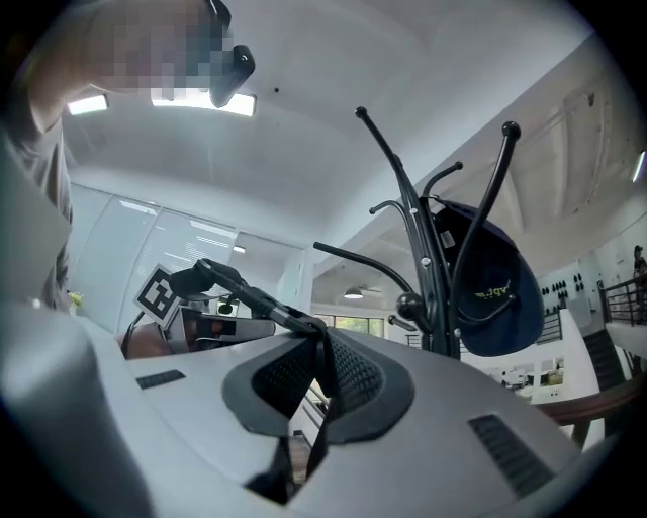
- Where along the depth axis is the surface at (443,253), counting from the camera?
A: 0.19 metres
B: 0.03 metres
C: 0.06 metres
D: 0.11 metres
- A
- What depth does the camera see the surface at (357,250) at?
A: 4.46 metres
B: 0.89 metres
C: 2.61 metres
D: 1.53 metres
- D
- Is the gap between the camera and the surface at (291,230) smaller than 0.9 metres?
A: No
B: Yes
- A
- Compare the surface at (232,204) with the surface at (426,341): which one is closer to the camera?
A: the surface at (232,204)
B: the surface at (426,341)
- B
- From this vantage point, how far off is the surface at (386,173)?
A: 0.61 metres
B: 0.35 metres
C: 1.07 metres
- C
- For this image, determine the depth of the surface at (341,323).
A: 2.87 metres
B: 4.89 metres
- B
